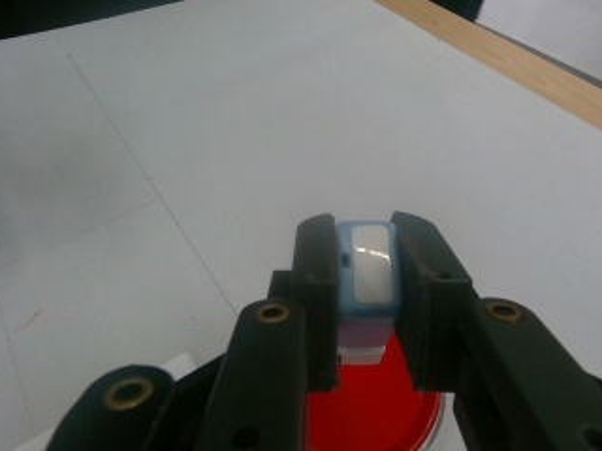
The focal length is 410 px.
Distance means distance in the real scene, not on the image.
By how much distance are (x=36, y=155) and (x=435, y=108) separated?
282mm

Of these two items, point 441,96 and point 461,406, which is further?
point 441,96

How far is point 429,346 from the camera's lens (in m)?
0.07

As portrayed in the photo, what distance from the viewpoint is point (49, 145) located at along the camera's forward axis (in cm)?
28.1

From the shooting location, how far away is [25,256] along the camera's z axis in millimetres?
226

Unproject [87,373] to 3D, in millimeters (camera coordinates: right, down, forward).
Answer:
(-94, 66, 187)

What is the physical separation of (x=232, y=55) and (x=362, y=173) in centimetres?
17.4

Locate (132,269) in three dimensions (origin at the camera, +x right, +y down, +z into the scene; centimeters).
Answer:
(-8.8, 2.3, 22.0)

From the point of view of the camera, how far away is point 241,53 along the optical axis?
1.172ft

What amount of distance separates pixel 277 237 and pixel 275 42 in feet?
0.72

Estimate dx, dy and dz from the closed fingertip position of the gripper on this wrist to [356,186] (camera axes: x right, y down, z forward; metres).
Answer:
(0.020, -0.031, 0.147)

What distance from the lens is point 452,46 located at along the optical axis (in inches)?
16.03

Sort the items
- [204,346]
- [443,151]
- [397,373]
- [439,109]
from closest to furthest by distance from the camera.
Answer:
1. [397,373]
2. [204,346]
3. [443,151]
4. [439,109]

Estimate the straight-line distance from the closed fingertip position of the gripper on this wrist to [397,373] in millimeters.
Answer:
86

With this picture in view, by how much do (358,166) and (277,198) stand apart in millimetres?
60

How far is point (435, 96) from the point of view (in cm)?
32.1

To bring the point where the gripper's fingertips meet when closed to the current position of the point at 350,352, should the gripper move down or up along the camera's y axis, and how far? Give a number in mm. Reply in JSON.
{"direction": "down", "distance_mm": 26}

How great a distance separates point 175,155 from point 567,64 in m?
1.59

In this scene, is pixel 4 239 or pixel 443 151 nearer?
pixel 4 239

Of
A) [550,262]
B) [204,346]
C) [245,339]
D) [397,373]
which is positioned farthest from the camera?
[550,262]

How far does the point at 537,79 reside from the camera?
1.228ft

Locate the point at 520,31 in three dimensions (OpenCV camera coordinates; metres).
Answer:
(0.798, -0.709, 1.429)

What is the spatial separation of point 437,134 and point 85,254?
0.24 meters

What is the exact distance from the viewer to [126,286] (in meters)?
0.21

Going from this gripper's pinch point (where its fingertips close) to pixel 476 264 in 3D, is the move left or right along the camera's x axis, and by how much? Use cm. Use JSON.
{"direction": "right", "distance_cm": 8.2}

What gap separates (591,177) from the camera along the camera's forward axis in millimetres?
265

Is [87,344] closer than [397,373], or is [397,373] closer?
[397,373]
